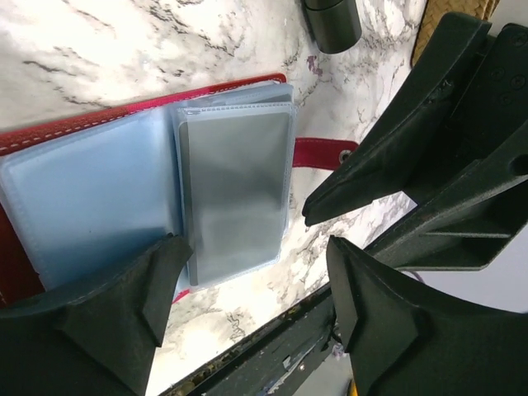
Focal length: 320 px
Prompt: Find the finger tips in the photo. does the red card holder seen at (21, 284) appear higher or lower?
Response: lower

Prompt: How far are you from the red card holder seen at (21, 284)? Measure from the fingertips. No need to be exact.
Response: 0.09 meters

